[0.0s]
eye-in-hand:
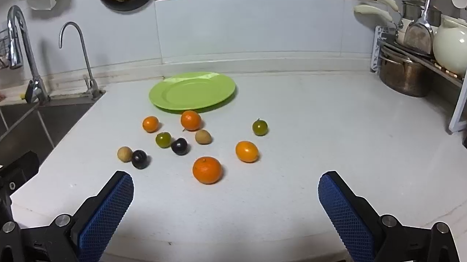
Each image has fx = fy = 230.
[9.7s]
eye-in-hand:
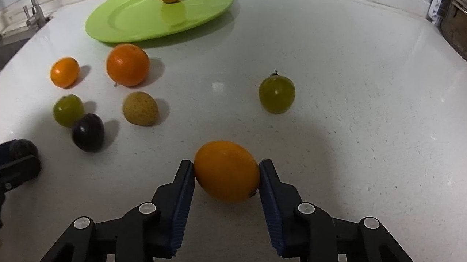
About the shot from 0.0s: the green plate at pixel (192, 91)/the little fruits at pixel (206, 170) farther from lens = The green plate.
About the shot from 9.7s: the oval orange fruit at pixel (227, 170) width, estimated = 3.3 cm.
